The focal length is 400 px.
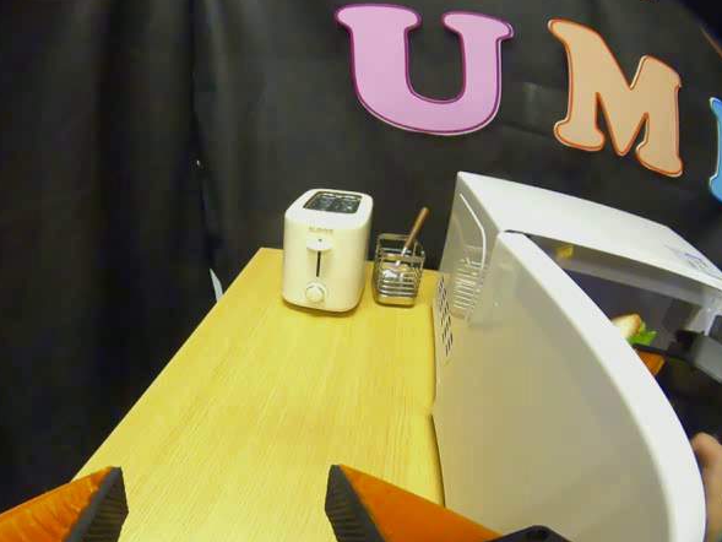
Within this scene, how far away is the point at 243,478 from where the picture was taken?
30.1 cm

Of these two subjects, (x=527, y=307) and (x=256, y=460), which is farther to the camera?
(x=256, y=460)

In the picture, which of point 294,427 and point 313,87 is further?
point 313,87

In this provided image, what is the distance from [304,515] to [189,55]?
84.6 cm

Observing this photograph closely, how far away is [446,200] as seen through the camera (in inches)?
29.90

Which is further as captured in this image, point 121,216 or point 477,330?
point 121,216

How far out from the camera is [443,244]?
0.792 m

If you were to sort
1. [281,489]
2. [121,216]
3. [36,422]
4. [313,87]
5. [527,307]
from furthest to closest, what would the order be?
[313,87] > [121,216] > [36,422] > [281,489] > [527,307]

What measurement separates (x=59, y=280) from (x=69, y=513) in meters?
0.472

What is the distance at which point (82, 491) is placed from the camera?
0.084 m

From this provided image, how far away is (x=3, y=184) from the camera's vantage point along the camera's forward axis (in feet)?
1.002

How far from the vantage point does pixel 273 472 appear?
31.6cm

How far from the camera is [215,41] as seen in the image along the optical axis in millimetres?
623

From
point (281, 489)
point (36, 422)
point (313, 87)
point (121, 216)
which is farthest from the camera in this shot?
point (313, 87)

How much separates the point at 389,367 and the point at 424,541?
419 millimetres

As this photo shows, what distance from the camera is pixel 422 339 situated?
1.895 ft

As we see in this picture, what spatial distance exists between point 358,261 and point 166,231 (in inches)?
15.04

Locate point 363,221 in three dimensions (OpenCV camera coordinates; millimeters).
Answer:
(6, -82, 572)

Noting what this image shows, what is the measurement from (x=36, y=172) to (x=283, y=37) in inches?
21.65

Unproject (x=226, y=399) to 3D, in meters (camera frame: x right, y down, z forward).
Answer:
(-0.143, 0.162, 0.392)

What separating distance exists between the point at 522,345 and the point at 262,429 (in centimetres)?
27.0

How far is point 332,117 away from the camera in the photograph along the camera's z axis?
2.348ft

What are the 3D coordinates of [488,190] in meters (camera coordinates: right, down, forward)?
(0.164, -0.112, 0.463)
